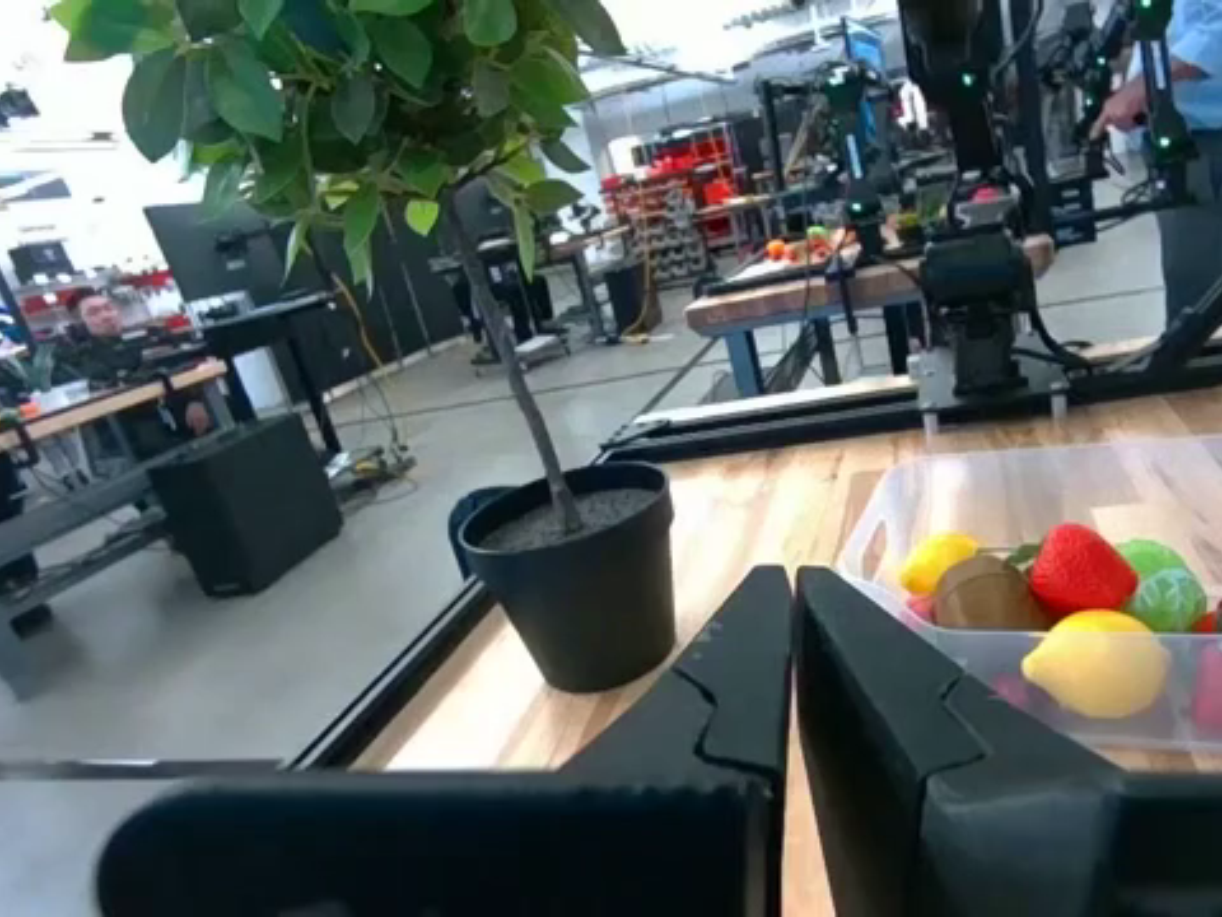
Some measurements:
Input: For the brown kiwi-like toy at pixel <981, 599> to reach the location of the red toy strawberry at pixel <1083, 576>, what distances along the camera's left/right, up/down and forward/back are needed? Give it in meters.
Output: right 0.040, up 0.011 and back 0.011
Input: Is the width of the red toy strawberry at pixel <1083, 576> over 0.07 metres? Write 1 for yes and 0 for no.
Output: 0
